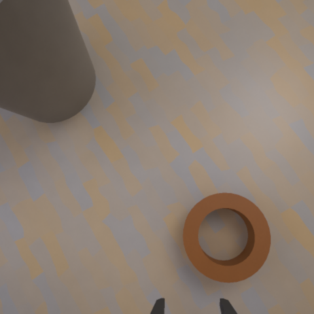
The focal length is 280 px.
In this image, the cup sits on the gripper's left.
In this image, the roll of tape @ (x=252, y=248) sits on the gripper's right.
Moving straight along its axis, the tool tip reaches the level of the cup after 0.9 cm.
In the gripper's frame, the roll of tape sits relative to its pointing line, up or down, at 1.2 cm up.
